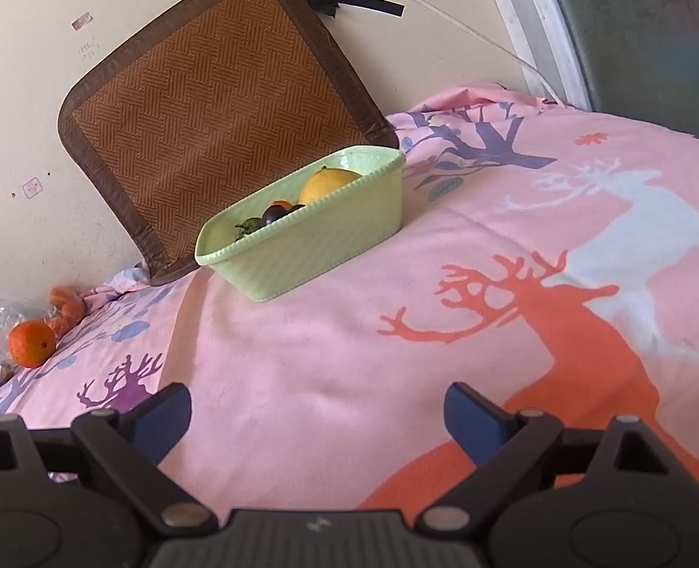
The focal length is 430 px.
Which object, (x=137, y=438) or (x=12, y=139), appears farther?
(x=12, y=139)

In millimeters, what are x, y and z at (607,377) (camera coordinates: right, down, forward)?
(100, 36, 147)

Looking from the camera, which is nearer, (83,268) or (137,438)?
(137,438)

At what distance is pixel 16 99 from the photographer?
0.475 meters

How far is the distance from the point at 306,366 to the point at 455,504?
0.178 m

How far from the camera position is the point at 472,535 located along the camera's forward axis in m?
0.055

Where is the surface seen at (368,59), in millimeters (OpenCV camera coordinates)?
(31, -310, 557)

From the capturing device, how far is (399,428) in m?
0.175

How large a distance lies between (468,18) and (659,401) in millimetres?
610

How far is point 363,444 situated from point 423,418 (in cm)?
2.7

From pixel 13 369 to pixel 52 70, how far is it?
0.441 meters

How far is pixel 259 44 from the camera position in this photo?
0.507m

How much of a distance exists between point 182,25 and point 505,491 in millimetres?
609

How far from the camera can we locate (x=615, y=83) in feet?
1.448

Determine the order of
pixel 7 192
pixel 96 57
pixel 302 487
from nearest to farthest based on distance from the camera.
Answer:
pixel 302 487 < pixel 96 57 < pixel 7 192

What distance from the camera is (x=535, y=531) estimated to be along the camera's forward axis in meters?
0.052

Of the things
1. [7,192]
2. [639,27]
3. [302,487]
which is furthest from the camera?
[7,192]

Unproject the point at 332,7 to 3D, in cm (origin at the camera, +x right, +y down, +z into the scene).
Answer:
(-1.6, -37.3, 51.2)

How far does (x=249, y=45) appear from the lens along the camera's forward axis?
505mm

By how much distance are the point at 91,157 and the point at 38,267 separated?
0.213 meters

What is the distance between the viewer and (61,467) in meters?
0.073

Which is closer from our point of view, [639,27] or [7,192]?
[639,27]

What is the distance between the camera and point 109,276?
616mm
